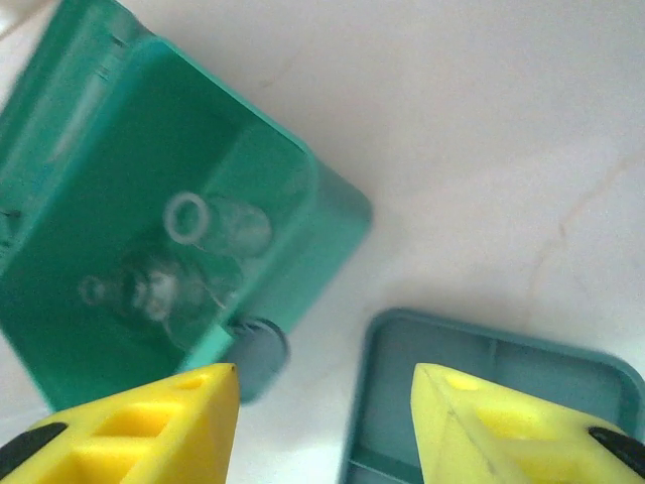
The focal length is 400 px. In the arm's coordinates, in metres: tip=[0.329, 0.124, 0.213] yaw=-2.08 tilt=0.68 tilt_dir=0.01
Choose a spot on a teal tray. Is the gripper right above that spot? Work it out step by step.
Teal tray: at (592, 382)
Going straight down, the gripper lands at: (428, 321)
Error right in the image: about 0.095 m
Error up in the image: about -0.034 m
Image right, in the arm's axes = (cos(yaw), sin(yaw)) = (cos(-2.08), sin(-2.08)) = (-0.487, -0.873)
Image up, in the arm's axes = (-sin(yaw), cos(yaw)) = (0.873, -0.487)
Move = error right * image right + error up * image up = 0.095 * (-0.487, -0.873) + (-0.034) * (0.873, -0.487) = (-0.076, -0.066) m
Target = tip + move = (0.329, 0.124) + (-0.076, -0.066) = (0.253, 0.058) m
Length of the move = sqrt((-0.076)^2 + (-0.066)^2) = 0.101 m
Lined up (within 0.02 m)? 0.101 >= 0.02, so no
